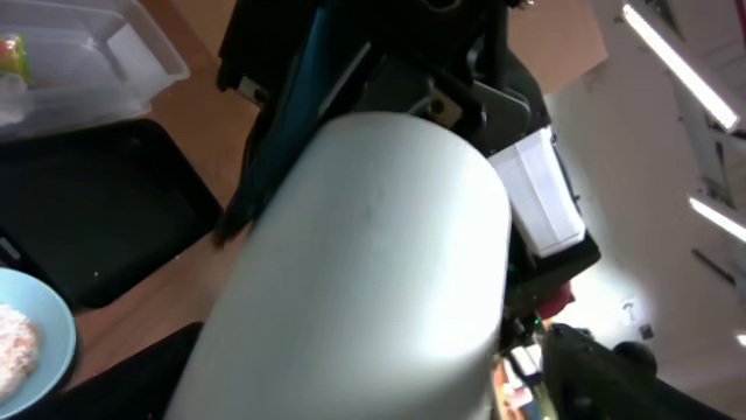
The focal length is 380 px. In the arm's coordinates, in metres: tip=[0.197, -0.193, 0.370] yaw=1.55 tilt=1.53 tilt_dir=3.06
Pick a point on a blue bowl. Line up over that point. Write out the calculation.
Blue bowl: at (32, 298)
Going straight down, the gripper lands: below the picture
Error right in the picture ≈ -0.039 m
Error up in the picture ≈ 0.180 m
Picture right, in the arm's axes = (cos(yaw), sin(yaw)) = (cos(1.55), sin(1.55)) = (0.021, 1.000)
Picture up, in the arm's axes = (-sin(yaw), cos(yaw)) = (-1.000, 0.021)
Move = error right × picture right + error up × picture up = -0.039 × (0.021, 1.000) + 0.180 × (-1.000, 0.021) = (-0.181, -0.035) m
Target = tip + move = (0.197, -0.193) + (-0.181, -0.035) = (0.016, -0.228) m
Distance to move = √((-0.181)² + (-0.035)²) = 0.184 m
Already lined up (within 0.02 m)? 0.184 ≥ 0.02, so no
